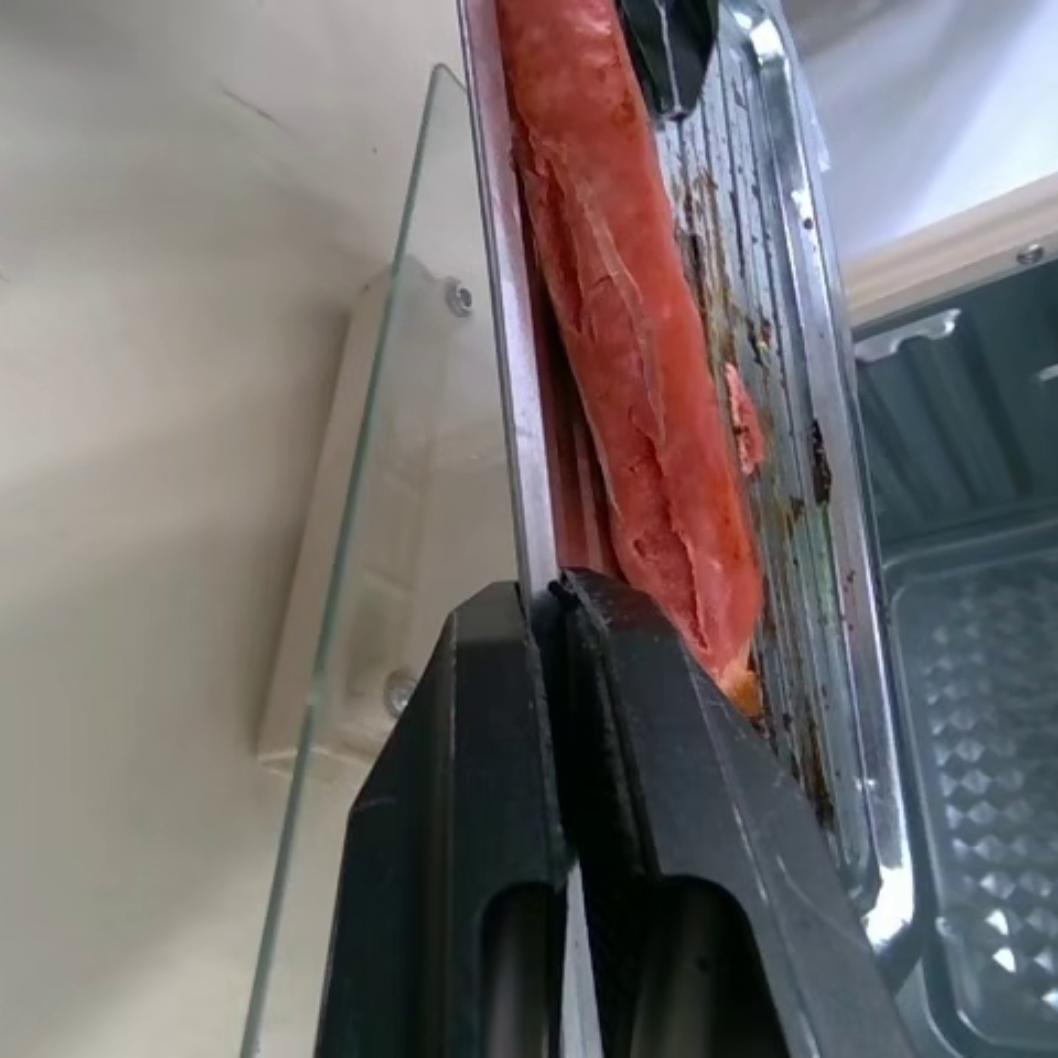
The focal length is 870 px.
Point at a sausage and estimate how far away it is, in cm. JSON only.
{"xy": [585, 148], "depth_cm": 10.7}
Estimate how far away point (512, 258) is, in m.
0.105
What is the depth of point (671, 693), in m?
0.071
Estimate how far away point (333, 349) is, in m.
0.252
